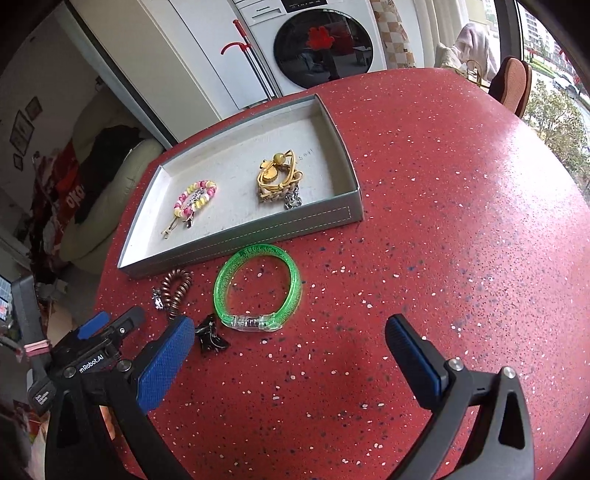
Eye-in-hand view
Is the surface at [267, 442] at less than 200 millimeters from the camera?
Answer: Yes
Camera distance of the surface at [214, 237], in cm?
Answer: Roughly 18.7 centimeters
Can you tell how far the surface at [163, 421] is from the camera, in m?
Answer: Roughly 0.151 meters
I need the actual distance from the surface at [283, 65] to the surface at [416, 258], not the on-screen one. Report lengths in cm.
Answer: Roughly 117.1 centimeters
